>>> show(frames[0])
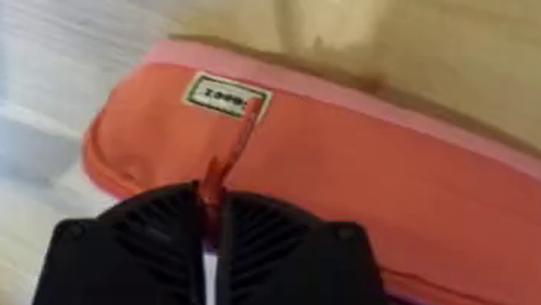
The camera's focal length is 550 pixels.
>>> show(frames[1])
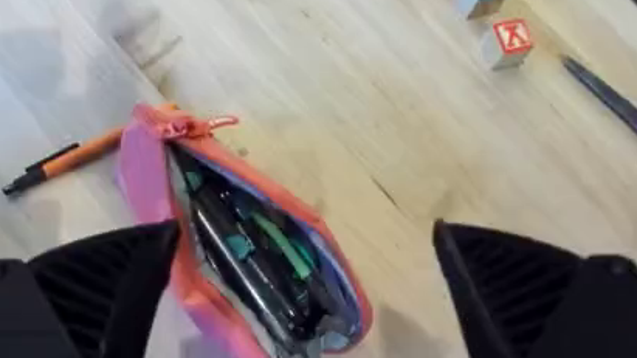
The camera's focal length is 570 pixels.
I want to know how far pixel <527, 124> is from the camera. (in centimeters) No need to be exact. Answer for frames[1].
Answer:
about 50 cm
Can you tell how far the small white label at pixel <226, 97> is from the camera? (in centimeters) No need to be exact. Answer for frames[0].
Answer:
about 23 cm
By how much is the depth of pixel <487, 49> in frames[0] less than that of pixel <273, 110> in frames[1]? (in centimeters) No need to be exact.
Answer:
22 cm
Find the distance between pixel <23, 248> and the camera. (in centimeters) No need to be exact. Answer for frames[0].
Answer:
about 39 cm
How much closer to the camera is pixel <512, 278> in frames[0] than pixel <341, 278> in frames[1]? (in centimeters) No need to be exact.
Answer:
16 cm
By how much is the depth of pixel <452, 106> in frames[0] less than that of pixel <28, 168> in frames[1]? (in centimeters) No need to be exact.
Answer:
16 cm
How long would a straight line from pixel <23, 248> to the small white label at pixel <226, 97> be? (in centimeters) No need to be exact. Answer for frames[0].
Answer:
about 24 cm
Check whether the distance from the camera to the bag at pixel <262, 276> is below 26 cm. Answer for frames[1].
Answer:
no
